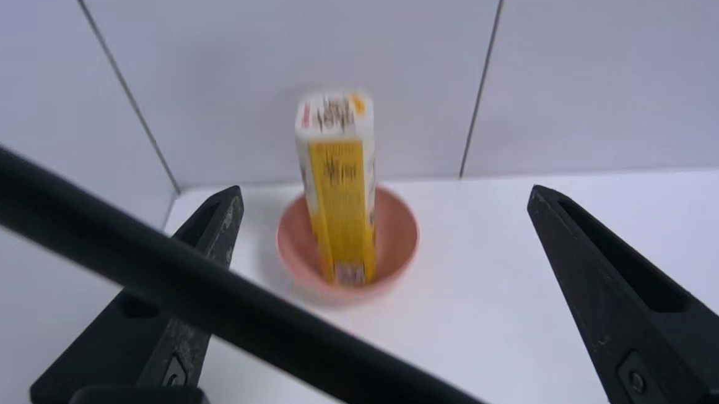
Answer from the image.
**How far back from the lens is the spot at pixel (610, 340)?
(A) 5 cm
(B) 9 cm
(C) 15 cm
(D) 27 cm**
(B)

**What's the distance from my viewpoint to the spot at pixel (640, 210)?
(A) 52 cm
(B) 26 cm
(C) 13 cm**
(A)

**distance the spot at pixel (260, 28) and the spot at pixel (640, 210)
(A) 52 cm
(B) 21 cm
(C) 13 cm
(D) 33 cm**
(A)

